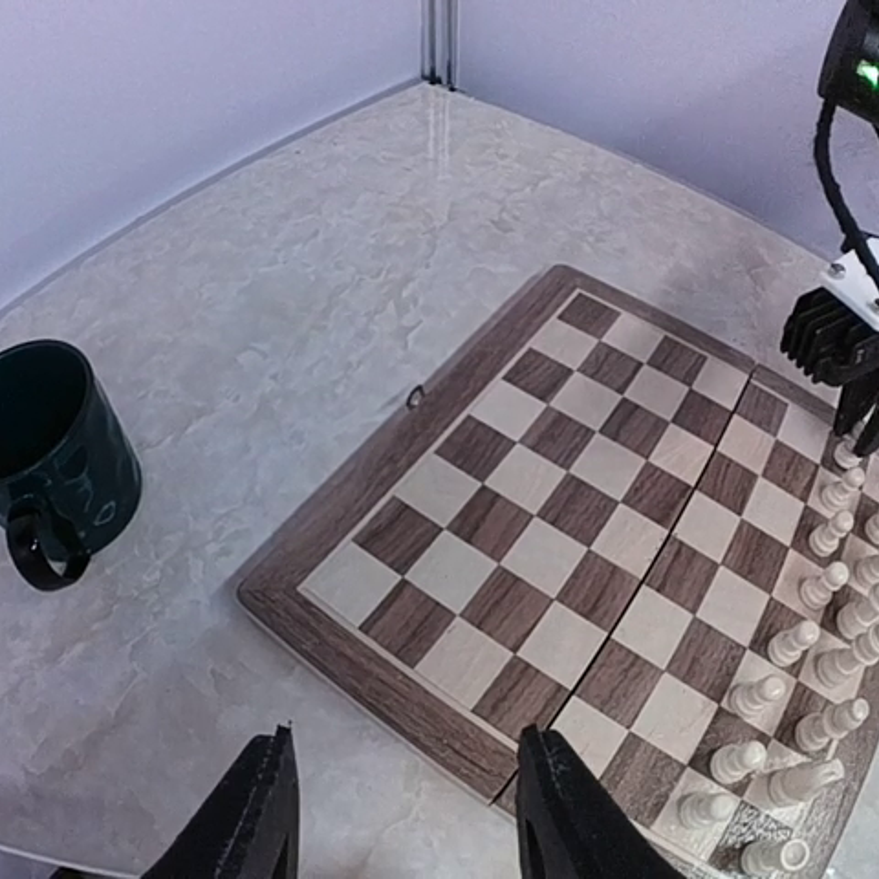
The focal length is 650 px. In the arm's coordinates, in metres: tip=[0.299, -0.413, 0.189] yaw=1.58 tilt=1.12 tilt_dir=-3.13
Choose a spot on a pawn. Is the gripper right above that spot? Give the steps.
Pawn: at (788, 645)
Spot straight below the gripper: (412, 829)
Gap right in the image ≈ 0.166 m
Gap up in the image ≈ 0.054 m
Image right, in the arm's axes = (cos(yaw), sin(yaw)) = (cos(1.58), sin(1.58)) = (-0.009, 1.000)
Image up, in the arm's axes = (-sin(yaw), cos(yaw)) = (-1.000, -0.009)
Move = gap right × image right + gap up × image up = 0.166 × (-0.009, 1.000) + 0.054 × (-1.000, -0.009) = (-0.055, 0.166) m
Goal = tip + move = (0.299, -0.413) + (-0.055, 0.166) = (0.244, -0.247) m
Length of the move = √((-0.055)² + 0.166²) = 0.175 m
Lined up (within 0.02 m)? 0.175 ≥ 0.02, so no
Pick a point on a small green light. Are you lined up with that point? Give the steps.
Small green light: at (868, 72)
Spot straight below the gripper: (412, 829)
Gap right in the image ≈ 0.194 m
Gap up in the image ≈ 0.208 m
Image right, in the arm's axes = (cos(yaw), sin(yaw)) = (cos(1.58), sin(1.58)) = (-0.009, 1.000)
Image up, in the arm's axes = (-sin(yaw), cos(yaw)) = (-1.000, -0.009)
Move = gap right × image right + gap up × image up = 0.194 × (-0.009, 1.000) + 0.208 × (-1.000, -0.009) = (-0.210, 0.192) m
Goal = tip + move = (0.299, -0.413) + (-0.210, 0.192) = (0.089, -0.221) m
Length of the move = √((-0.210)² + 0.192²) = 0.285 m
Lined up (within 0.02 m)? 0.285 ≥ 0.02, so no
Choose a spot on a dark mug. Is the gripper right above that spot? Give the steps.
Dark mug: at (32, 425)
Spot straight below the gripper: (412, 829)
Gap right in the image ≈ -0.202 m
Gap up in the image ≈ 0.187 m
Image right, in the arm's axes = (cos(yaw), sin(yaw)) = (cos(1.58), sin(1.58)) = (-0.009, 1.000)
Image up, in the arm's axes = (-sin(yaw), cos(yaw)) = (-1.000, -0.009)
Move = gap right × image right + gap up × image up = -0.202 × (-0.009, 1.000) + 0.187 × (-1.000, -0.009) = (-0.185, -0.204) m
Goal = tip + move = (0.299, -0.413) + (-0.185, -0.204) = (0.114, -0.617) m
Length of the move = √((-0.185)² + (-0.204)²) = 0.275 m
Lined up (within 0.02 m)? 0.275 ≥ 0.02, so no
